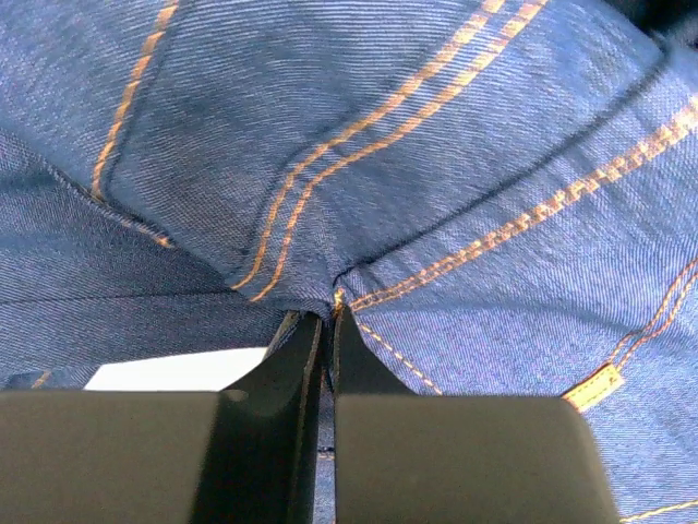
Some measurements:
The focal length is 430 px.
Along the line the hand is pointing, how far ahead of the fingertips does the denim at (466, 171) lie? Tell me briefly.
Answer: It's 13 mm.
How much lateral travel brings the tool tip in line with the denim at (466, 171)? Tell me briefly.
Answer: It's 38 mm right.
